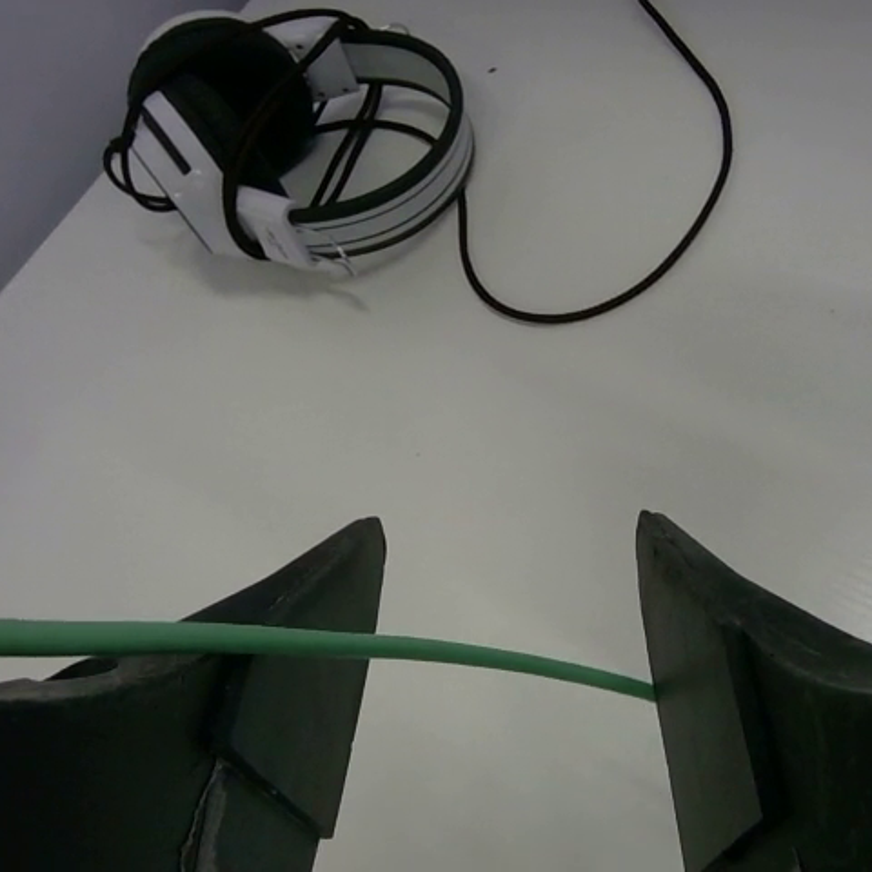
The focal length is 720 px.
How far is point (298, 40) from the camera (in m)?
0.409
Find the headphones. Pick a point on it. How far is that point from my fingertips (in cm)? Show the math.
Where the fingertips would meet: at (508, 535), depth ~ 14.9 cm
Headphones: at (229, 91), depth ~ 39.0 cm
Ahead = object depth - fingertip depth = 39.0 - 14.9 = 24.1 cm
Right of the fingertips ~ -16.2 cm
Down from the fingertips ~ -21.2 cm
Total distance = sqrt(ahead**2 + right**2 + down**2) = sqrt(24.1**2 + (-16.2)**2 + (-21.2)**2) = 36.0 cm
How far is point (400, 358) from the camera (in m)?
0.358
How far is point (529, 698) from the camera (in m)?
0.262
